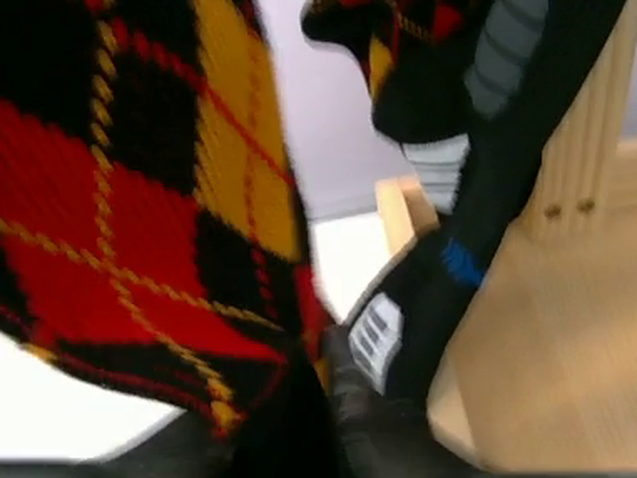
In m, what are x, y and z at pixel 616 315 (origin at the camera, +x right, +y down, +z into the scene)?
(0.171, 0.044, 0.375)

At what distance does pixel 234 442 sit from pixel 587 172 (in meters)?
0.358

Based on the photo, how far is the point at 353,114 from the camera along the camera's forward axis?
1.662 feet

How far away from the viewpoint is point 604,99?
1.182ft

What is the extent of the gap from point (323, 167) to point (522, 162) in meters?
0.279

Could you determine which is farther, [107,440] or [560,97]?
[107,440]

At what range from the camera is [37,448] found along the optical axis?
14.68 inches

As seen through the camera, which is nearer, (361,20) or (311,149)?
(361,20)

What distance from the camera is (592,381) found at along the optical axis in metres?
0.346

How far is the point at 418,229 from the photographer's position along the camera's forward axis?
0.416 meters

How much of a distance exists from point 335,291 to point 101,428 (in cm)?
16.6

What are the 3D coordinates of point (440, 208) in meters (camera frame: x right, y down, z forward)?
(0.060, -0.015, 0.327)

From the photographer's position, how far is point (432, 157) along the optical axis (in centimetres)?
32.1

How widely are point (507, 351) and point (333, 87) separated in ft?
0.769

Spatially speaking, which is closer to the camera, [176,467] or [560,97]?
[176,467]

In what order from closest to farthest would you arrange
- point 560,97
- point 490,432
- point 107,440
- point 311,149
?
point 560,97 < point 490,432 < point 107,440 < point 311,149

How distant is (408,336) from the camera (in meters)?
0.304

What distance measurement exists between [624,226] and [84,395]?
1.173ft

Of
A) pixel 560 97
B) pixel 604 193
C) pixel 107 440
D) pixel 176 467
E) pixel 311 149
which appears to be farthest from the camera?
pixel 311 149

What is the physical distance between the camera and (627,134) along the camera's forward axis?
1.795ft

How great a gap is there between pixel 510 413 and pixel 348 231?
181 mm

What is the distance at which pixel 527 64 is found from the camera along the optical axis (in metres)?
0.255

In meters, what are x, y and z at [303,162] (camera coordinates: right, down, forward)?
(-0.012, -0.061, 0.528)
